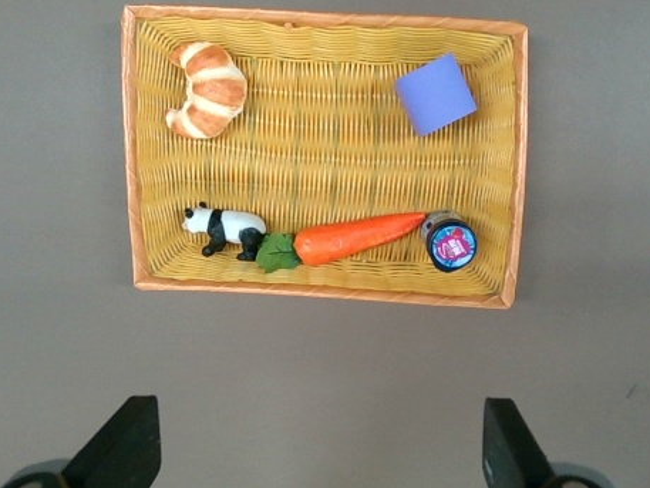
What is the range offset of the surface at [169, 444] behind the surface at [53, 474]?
56.7 centimetres
how far apart the surface at [141, 251] and the surface at [602, 135]
51.2 centimetres
Depth estimate for the surface at [489, 299], please.
55.7 centimetres
The surface at [489, 299] and the surface at [53, 474]: distance?
49.4 centimetres
depth of the surface at [141, 251]
59.1 centimetres
What's the depth to the surface at [602, 135]?
58.2 centimetres
From this vantage point, how far off is the surface at [478, 236]?
59.3 centimetres
